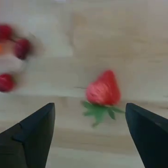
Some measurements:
Please say distance from gripper finger tip until the leafy strawberry near column 103, row 89.
A) 2.4 in
B) 1.3 in
-> B
